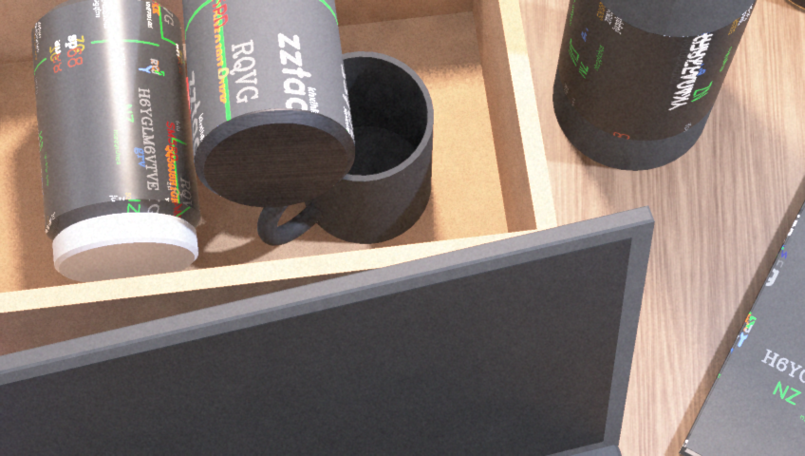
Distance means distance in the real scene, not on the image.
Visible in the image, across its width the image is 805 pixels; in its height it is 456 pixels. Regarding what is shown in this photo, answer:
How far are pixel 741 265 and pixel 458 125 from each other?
172 mm

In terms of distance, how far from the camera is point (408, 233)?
855mm

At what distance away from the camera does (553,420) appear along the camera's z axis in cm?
75.9

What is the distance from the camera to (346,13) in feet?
2.917

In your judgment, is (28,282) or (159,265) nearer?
(159,265)

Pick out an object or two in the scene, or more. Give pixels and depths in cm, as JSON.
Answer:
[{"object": "mug", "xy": [380, 147], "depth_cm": 86.9}, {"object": "can", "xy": [267, 99], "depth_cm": 69.8}]

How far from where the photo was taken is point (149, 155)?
0.766m

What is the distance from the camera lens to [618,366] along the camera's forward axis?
727mm

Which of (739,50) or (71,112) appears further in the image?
(739,50)

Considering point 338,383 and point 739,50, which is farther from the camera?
point 739,50

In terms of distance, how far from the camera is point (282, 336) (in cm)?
62.9

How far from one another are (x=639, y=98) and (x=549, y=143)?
9.7 cm

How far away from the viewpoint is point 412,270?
617 mm

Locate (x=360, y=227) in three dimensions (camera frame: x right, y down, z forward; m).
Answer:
(-0.022, 0.000, 0.830)

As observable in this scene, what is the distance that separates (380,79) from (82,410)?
26.1 centimetres

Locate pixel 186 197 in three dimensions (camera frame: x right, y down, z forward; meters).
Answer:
(-0.106, -0.015, 0.776)

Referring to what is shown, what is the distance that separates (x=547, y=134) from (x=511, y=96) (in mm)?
114

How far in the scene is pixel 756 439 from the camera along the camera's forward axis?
0.800 meters
